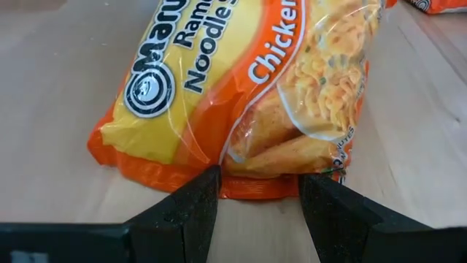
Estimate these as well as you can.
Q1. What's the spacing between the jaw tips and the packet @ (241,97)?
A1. 1.5in.

